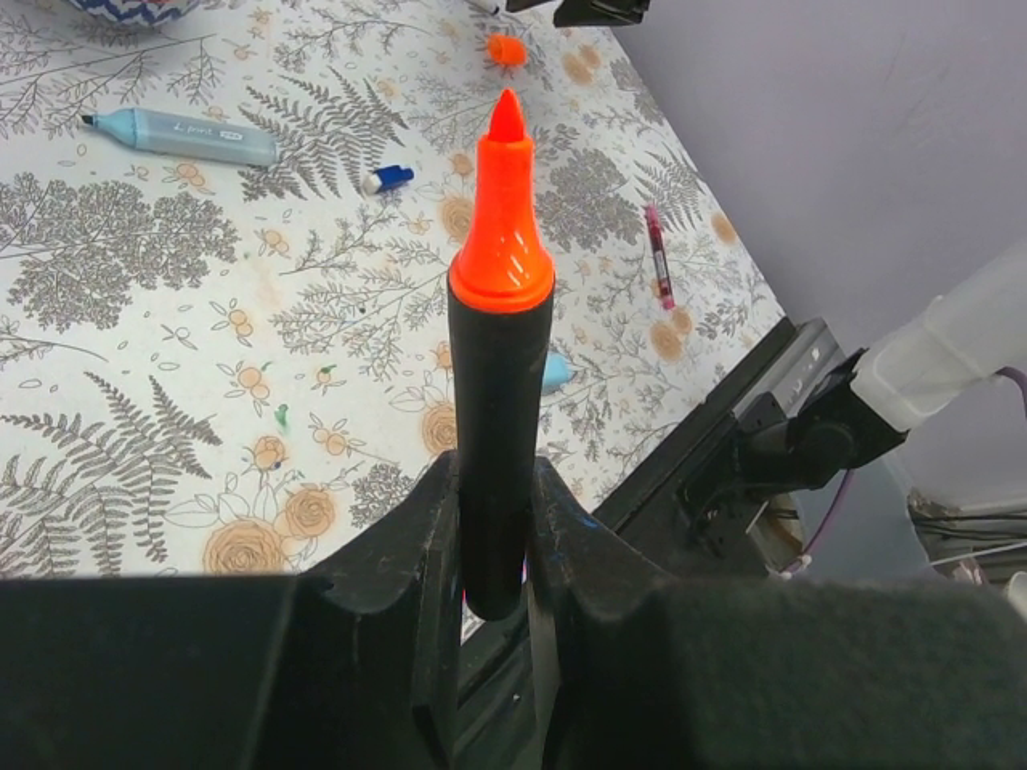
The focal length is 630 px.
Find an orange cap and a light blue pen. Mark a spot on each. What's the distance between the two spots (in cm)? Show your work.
Orange cap: pixel (507, 52), depth ≈ 57.4 cm
Light blue pen: pixel (145, 129), depth ≈ 34.9 cm
Offset in the image plane ≈ 26.3 cm
Depth offset = 57.4 - 34.9 = 22.5 cm
Straight-line distance = √(offset in the image plane² + depth offset²) = √(26.3² + 22.5²) = 34.6 cm
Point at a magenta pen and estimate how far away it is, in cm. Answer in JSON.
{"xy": [650, 209], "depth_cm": 63.6}
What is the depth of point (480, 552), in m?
0.121
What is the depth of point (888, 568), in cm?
67.6
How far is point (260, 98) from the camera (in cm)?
41.5
